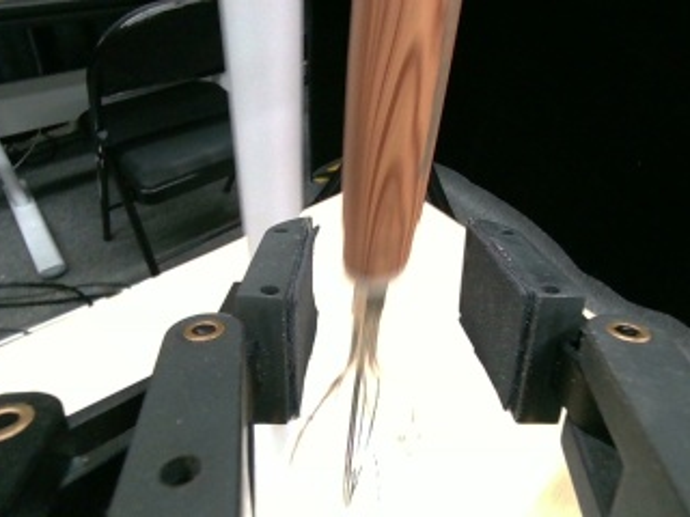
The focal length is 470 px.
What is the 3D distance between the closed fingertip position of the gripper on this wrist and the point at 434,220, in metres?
0.535

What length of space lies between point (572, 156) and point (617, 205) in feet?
0.550

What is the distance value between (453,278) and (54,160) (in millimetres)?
1764

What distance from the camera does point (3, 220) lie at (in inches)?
59.23

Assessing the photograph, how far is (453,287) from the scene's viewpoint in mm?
543

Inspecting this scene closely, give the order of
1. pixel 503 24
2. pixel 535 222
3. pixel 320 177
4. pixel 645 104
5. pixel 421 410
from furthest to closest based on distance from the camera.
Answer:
pixel 320 177, pixel 535 222, pixel 503 24, pixel 645 104, pixel 421 410

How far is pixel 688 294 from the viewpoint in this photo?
3.621ft

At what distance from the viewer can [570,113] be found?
1145 millimetres

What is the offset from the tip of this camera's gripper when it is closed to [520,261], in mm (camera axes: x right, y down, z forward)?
(21, -7, -24)

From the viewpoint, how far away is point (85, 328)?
47.3 centimetres

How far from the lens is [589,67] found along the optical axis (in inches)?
41.78

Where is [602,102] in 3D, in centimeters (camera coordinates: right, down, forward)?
(60.0, -36.4, 106.8)

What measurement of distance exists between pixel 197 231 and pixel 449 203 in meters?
0.858

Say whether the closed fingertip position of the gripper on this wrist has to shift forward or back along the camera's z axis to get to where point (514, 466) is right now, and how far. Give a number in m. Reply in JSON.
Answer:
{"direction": "forward", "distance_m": 0.280}

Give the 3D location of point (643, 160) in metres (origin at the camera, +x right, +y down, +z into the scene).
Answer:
(0.685, -0.225, 1.049)

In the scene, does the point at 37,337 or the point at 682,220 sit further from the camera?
the point at 682,220

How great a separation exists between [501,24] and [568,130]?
1.089 ft

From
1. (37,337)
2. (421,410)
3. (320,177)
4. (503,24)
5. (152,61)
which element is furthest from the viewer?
(320,177)

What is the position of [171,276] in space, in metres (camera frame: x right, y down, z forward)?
(-0.195, 0.021, 0.532)

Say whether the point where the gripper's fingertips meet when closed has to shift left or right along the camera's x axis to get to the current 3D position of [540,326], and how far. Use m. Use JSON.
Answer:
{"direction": "right", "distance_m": 0.021}

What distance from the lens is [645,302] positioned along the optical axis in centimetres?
119.8

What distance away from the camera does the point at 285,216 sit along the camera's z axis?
143 millimetres

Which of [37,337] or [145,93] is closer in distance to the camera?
[37,337]

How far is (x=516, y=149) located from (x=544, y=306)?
1.370 meters

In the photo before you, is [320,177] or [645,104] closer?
[645,104]

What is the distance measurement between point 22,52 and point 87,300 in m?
0.872

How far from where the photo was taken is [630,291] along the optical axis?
1218 millimetres
